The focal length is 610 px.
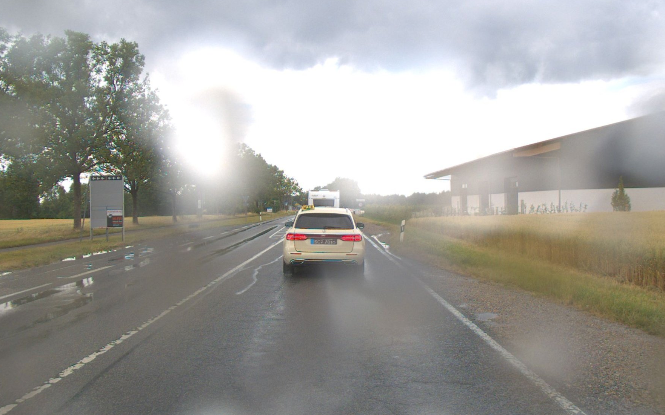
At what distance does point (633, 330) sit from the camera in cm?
819

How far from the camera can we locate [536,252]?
2124 cm

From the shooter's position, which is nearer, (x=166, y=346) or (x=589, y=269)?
(x=166, y=346)

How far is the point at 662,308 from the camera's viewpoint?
8773mm

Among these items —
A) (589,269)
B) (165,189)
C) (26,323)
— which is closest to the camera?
(26,323)

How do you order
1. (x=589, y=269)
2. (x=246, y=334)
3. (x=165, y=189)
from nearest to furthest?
(x=246, y=334) < (x=589, y=269) < (x=165, y=189)

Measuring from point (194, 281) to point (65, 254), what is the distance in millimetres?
13720

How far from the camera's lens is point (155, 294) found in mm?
10807

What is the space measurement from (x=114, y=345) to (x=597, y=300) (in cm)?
738

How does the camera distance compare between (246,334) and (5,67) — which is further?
(5,67)

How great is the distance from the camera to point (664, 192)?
2463 inches

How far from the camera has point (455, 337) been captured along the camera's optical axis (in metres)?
7.25

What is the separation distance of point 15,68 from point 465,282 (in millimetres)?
25202

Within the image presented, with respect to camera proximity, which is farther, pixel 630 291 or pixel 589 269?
pixel 589 269

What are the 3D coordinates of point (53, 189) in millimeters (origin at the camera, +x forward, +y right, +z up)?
(38932, -17827, 1131)

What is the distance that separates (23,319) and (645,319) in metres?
8.78

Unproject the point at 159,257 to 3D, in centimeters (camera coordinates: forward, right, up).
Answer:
(2018, -574, -157)

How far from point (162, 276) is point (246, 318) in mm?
5849

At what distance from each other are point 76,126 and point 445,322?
1617 inches

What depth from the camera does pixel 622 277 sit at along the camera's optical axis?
14.4m

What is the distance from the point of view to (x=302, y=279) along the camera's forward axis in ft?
41.5

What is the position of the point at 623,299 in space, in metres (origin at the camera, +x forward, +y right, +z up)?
(9.42, 4.50, -1.36)

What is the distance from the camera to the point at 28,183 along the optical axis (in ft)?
129
